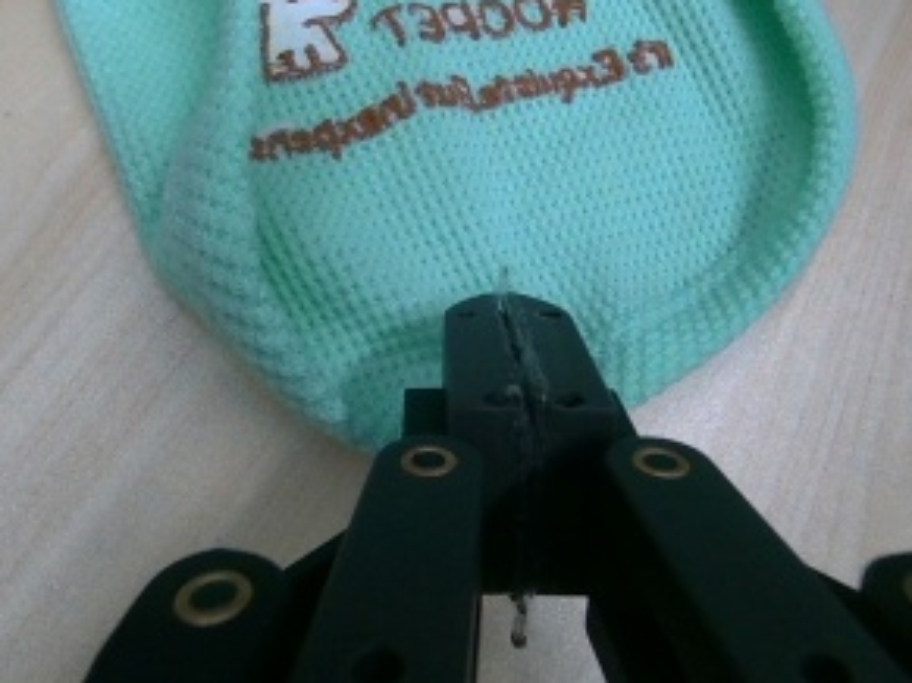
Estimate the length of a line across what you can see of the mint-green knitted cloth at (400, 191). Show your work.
Actual size ≈ 13.3 cm
Edges: (126, 191), (838, 191)
Apparent size = 838 - 126 = 712 px
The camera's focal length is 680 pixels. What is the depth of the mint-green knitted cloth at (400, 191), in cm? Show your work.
Depth = focal length · actual size / apparent size = 680 · 13.3 / 712 = 12.7 cm
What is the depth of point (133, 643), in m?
0.052
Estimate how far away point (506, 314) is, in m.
0.095
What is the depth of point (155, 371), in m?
0.109
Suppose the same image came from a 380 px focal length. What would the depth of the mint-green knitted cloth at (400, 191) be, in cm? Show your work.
Depth = focal length · actual size / apparent size = 380 · 13.3 / 712 = 7.1 cm
